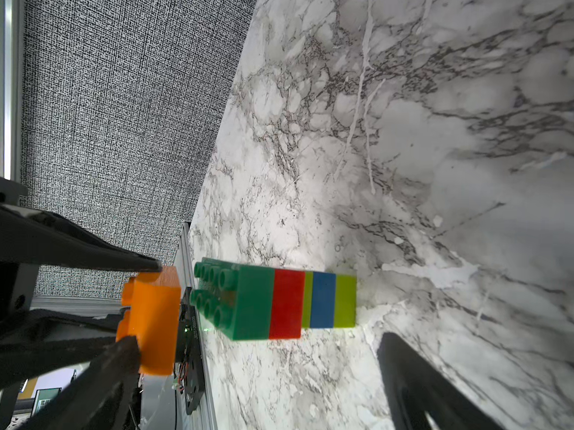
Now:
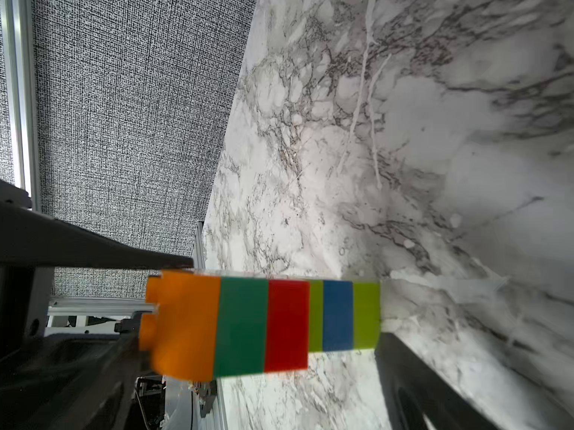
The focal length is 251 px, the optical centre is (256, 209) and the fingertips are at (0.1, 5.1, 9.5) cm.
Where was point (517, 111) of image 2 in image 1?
[486, 136]
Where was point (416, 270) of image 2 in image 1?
[404, 263]
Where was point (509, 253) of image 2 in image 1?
[479, 246]
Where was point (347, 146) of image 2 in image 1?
[344, 155]
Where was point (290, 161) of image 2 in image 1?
[288, 166]
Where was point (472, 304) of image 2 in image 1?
[449, 287]
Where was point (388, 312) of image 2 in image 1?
[380, 299]
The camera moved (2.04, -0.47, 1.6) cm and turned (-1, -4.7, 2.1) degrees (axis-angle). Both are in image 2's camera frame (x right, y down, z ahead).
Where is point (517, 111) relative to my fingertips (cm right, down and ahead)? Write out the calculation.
Match in image 1: (486, 136)
Lens distortion: small, but non-square pixels can throw off triangulation
Depth by eye: about 9.4 cm
Right of the camera: about 9.8 cm
Down from the camera: about -3.4 cm
Offset = (right, down, depth) - fingertips = (9.8, -3.4, 9.4) - (0.1, 5.1, 9.5) = (9.7, -8.5, -0.1) cm
Between the fingers? no
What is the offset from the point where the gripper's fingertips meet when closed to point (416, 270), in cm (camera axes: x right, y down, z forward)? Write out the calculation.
Match in image 1: (404, 263)
Lens distortion: small
Without the rotation = (404, 263) rotated by (1, 4.7, -2.1) degrees = (435, 255)
Parallax in x = 435 - 416 = 19 px
Pixels from centre = 435 - 256 = 179 px
Depth = (focal length * move right - pixels from centre * move ahead) / parallax = (251 * 2.04 - 179 * 1.6) / 19 = (512.04 - 286.4) / 19 = 225.64 / 19 = 11.9 cm
Right of the camera: about 7.6 cm
Down from the camera: about 2.7 cm
Offset = (right, down, depth) - fingertips = (7.6, 2.7, 11.9) - (0.1, 5.1, 9.5) = (7.5, -2.4, 2.4) cm
Between the fingers? no
